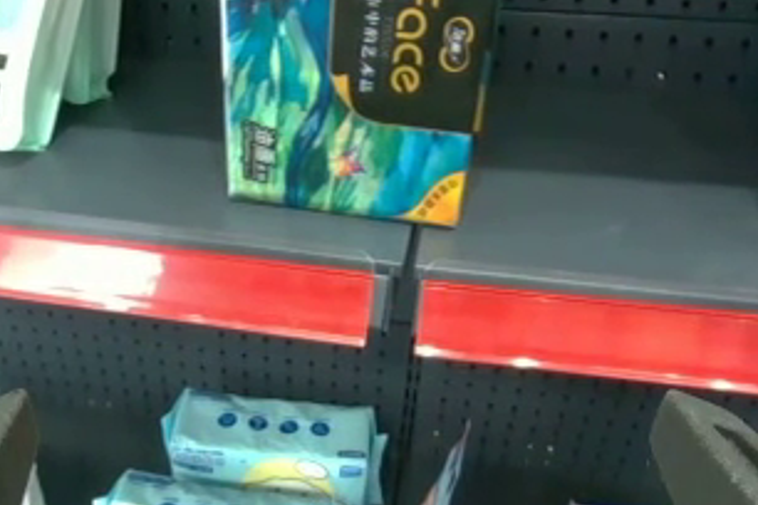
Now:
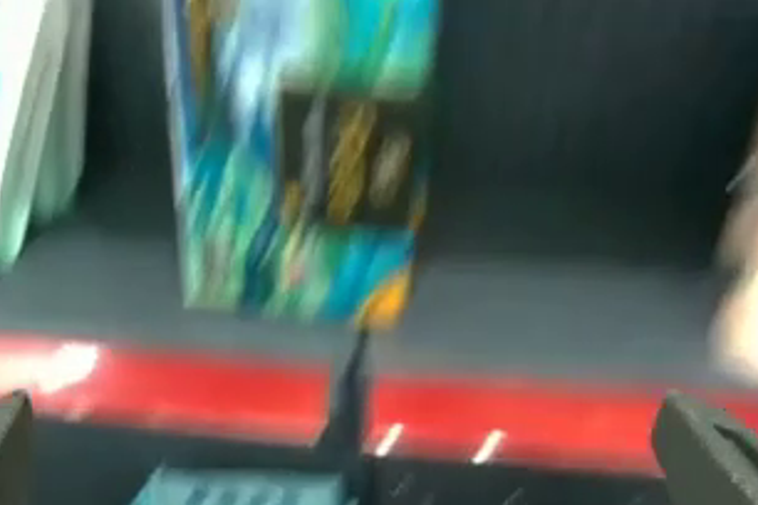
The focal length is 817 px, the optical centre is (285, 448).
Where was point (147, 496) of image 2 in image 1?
[175, 416]
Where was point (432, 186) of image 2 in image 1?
[493, 89]
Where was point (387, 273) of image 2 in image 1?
[447, 165]
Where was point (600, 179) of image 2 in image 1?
[679, 86]
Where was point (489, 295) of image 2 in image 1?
[553, 204]
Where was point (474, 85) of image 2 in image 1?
out of view
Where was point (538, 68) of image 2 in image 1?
out of view
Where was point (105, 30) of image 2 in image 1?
out of view
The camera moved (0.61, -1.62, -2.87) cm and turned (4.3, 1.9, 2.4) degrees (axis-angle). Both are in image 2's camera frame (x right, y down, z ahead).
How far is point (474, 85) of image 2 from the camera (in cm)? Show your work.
In image 1: out of view, so can't triangulate
Depth by eye: about 64.9 cm
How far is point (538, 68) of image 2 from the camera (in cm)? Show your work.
In image 1: out of view, so can't triangulate
Depth by eye: about 63.8 cm
